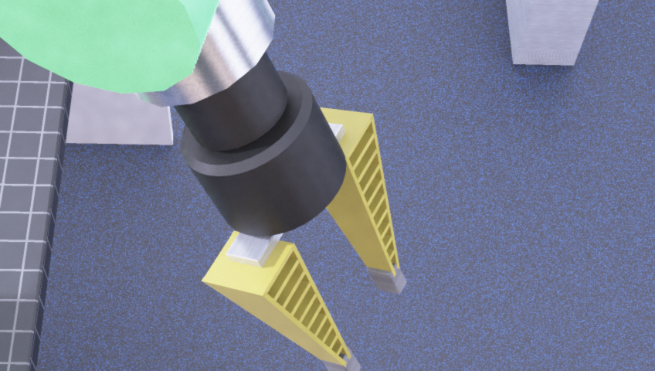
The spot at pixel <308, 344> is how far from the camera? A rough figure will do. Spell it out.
two feet
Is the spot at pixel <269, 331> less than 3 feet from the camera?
no
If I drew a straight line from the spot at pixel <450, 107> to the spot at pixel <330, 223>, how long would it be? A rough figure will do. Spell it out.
one foot
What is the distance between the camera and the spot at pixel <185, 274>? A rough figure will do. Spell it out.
six feet
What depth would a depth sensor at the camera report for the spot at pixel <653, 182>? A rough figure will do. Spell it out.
seven feet
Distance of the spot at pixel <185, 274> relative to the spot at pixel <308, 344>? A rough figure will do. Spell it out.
four feet
